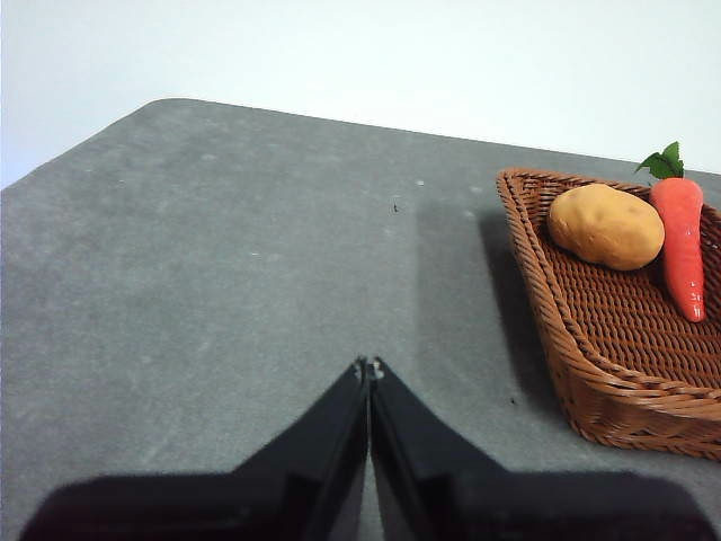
1. What depth does the camera see the basket seen at (x=631, y=339) at? Answer in inches. Answer in JSON.
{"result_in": 14.0}
2. What depth does the camera see the surface at (x=50, y=374) at? Answer in inches. Answer in JSON.
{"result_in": 10.8}
3. What depth does the camera see the surface at (x=123, y=408) at? Answer in inches. Answer in JSON.
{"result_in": 10.3}
4. What depth does the camera see the surface at (x=598, y=303) at? Answer in inches. Answer in JSON.
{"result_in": 15.4}
5. What depth does the camera see the surface at (x=690, y=105) at? Answer in inches. Answer in JSON.
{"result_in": 28.8}
6. What depth does the camera see the surface at (x=110, y=321) at? Answer in inches. Answer in JSON.
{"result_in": 12.5}
7. Along the viewing direction, how far away is the surface at (x=653, y=245)? Answer in inches. Answer in JSON.
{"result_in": 16.0}
